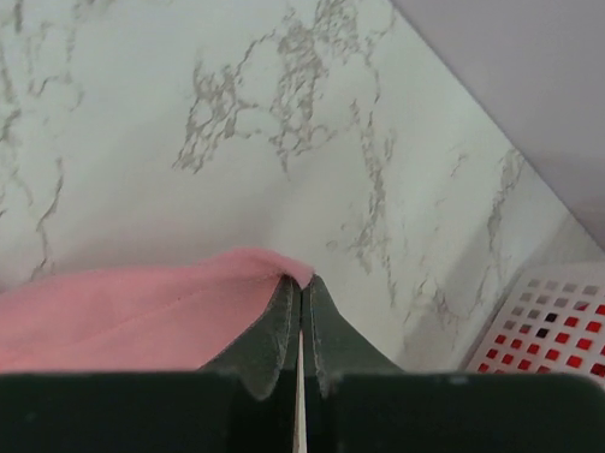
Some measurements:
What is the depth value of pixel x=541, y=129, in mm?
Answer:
272 millimetres.
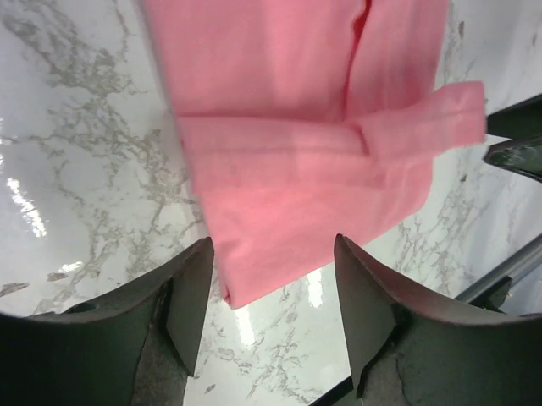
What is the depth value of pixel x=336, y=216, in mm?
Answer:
259 millimetres.
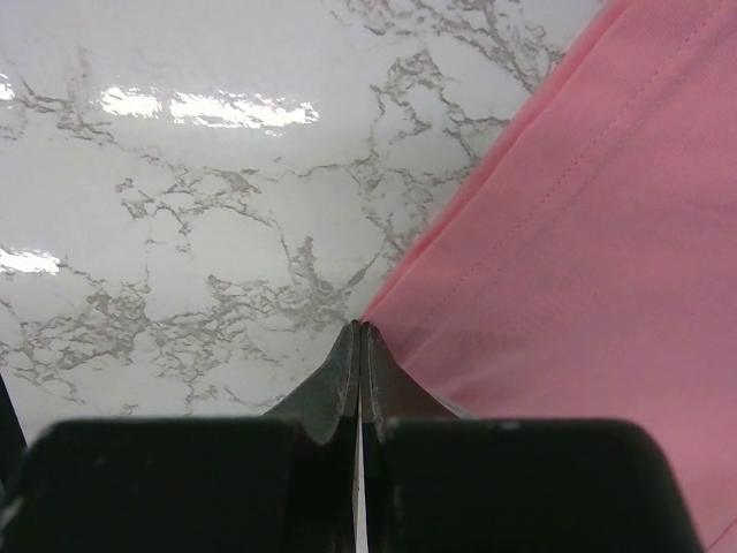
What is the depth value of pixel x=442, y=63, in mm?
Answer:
114 millimetres.
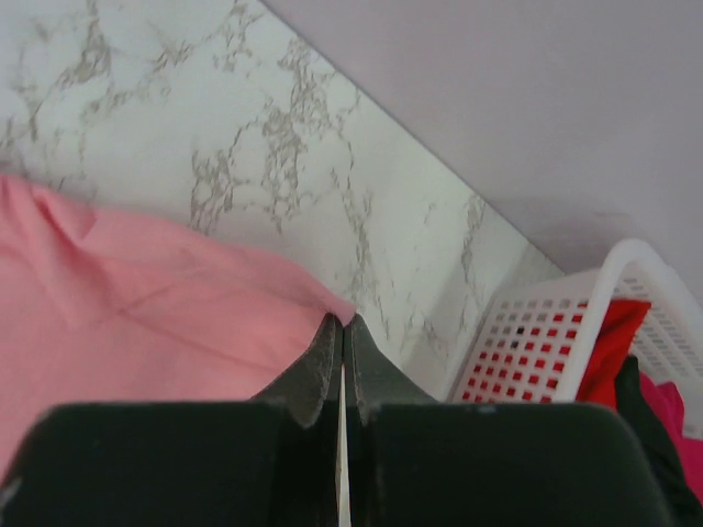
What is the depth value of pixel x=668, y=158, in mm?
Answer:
217 millimetres.
